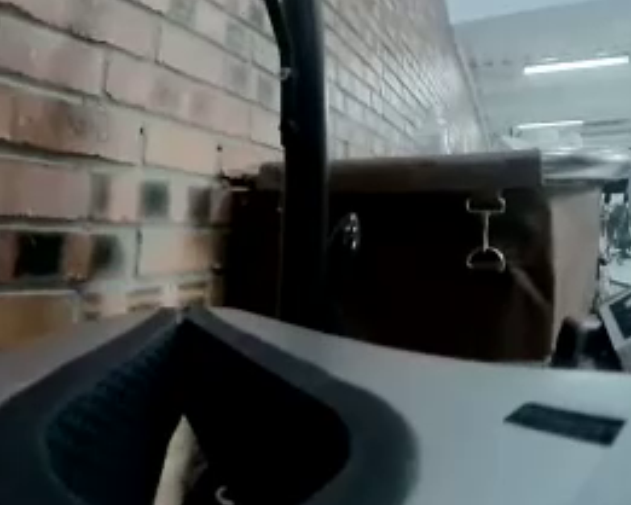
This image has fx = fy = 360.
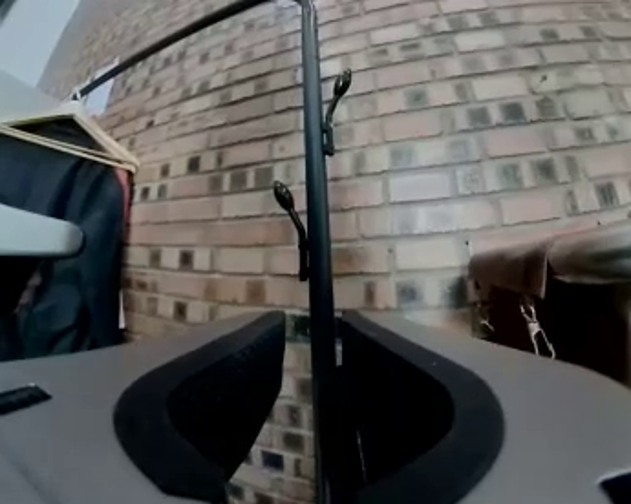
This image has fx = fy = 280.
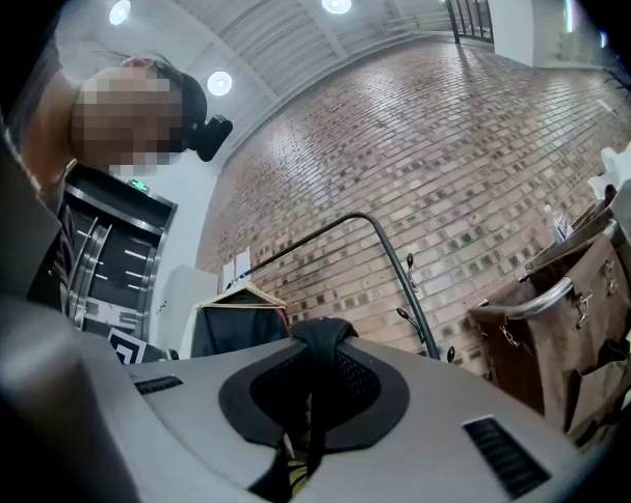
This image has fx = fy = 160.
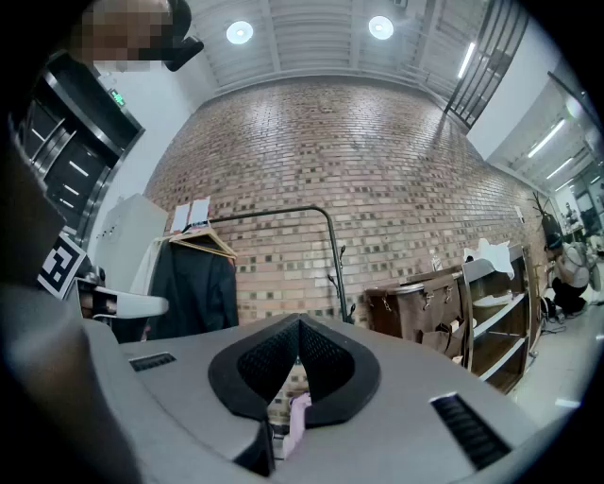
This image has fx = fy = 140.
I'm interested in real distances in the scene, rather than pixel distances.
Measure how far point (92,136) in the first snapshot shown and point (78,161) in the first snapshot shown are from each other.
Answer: 2.9 centimetres
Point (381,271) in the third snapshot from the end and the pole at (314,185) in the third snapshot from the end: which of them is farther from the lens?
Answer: Point (381,271) in the third snapshot from the end
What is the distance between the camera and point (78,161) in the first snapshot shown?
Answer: 28.5 centimetres
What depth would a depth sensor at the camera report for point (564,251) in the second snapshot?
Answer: 11.2 centimetres
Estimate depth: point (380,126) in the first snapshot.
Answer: 108.2 centimetres
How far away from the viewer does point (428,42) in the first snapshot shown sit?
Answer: 188.0 centimetres
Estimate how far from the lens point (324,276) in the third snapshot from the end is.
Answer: 29.0 centimetres
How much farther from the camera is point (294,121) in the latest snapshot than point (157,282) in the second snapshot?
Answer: 78.1 centimetres
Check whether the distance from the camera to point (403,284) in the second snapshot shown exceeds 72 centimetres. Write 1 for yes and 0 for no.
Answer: 0
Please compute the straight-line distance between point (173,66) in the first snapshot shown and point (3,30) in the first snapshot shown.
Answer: 20.4 centimetres
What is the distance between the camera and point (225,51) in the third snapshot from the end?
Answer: 65.6 centimetres
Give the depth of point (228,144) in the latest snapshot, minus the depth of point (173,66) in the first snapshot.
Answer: 104.5 centimetres
